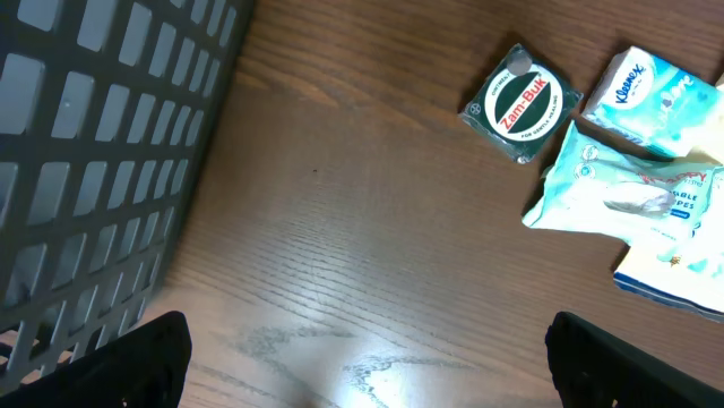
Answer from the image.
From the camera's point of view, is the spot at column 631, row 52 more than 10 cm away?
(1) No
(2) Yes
2
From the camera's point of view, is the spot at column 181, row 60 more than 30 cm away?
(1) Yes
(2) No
2
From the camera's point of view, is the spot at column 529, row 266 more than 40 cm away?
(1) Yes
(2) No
2
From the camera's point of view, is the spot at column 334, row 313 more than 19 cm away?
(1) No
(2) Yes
2
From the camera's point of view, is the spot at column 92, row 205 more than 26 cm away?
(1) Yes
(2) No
2
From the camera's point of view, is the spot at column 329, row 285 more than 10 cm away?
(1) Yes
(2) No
1
